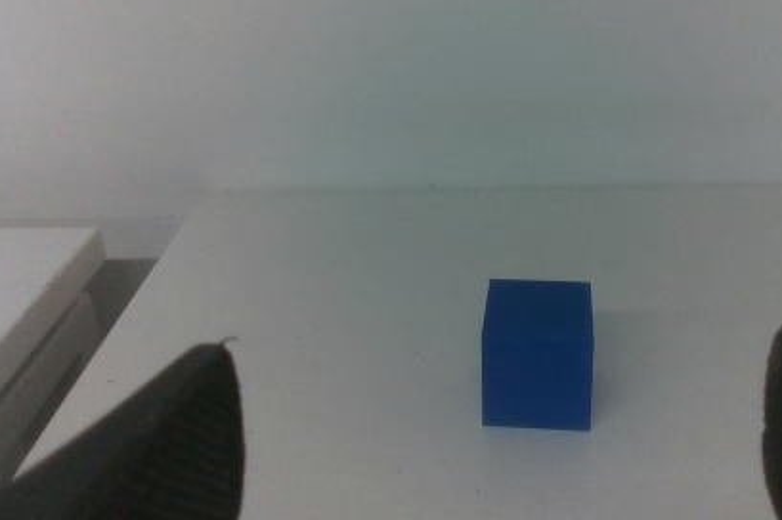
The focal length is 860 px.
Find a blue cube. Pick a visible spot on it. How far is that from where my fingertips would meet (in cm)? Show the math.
Where the fingertips would meet: pixel (502, 401), depth ≈ 11.9 cm
Blue cube: pixel (540, 310), depth ≈ 40.1 cm
Ahead = object depth - fingertip depth = 40.1 - 11.9 = 28.2 cm
Right of the fingertips ≈ 2.7 cm
Down from the fingertips ≈ 3.1 cm
Distance = √(ahead² + right² + down²) = √(28.2² + 2.7² + 3.1²) = 28.5 cm
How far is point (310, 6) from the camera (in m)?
0.59
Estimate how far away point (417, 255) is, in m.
0.56
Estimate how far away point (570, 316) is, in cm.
39.5
